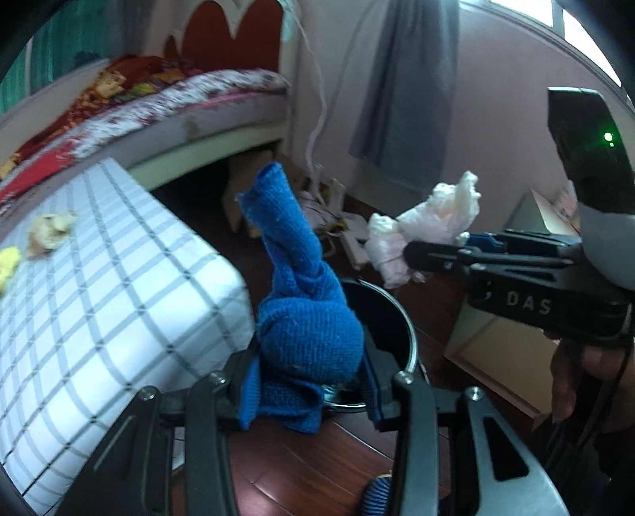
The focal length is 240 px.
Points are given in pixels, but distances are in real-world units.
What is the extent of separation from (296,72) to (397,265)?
98.1cm

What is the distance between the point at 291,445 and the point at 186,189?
3.775ft

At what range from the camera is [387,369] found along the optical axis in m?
0.082

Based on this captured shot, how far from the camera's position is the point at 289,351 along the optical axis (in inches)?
3.34

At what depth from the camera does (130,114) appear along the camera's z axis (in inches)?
16.30

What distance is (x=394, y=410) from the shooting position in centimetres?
6.6

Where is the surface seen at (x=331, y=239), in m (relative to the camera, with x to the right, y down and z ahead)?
(0.078, -0.110, 0.865)

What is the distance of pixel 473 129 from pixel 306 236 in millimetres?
750

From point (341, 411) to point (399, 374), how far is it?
260 millimetres

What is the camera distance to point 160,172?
58.6 cm

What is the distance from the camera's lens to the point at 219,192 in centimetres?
103.0

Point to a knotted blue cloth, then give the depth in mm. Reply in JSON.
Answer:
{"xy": [301, 317], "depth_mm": 89}

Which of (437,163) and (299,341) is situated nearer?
(299,341)

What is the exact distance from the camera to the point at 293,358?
3.33 inches

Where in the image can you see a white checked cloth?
[99,298]

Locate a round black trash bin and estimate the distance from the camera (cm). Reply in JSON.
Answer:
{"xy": [397, 322], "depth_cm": 41.7}

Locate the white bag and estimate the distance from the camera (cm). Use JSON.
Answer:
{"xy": [429, 222], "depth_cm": 13.7}

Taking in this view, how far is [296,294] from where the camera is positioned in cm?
10.2

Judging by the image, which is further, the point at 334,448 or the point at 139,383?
the point at 334,448

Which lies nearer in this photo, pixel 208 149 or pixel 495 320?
pixel 495 320

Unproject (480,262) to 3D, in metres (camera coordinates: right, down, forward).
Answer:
(0.080, -0.003, 0.093)
